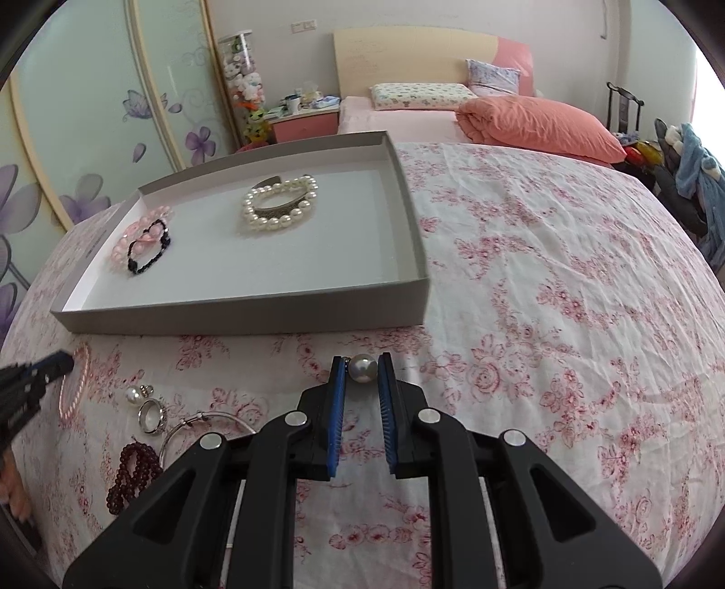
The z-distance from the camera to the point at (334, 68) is 1509 mm.
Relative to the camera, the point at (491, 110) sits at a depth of 787 mm.
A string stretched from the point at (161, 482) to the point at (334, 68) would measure 2219 mm.
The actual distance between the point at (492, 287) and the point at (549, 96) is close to 2630 mm.
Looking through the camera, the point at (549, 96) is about 1504 mm away.
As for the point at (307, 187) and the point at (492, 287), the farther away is the point at (307, 187).
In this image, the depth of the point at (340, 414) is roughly 84 mm.
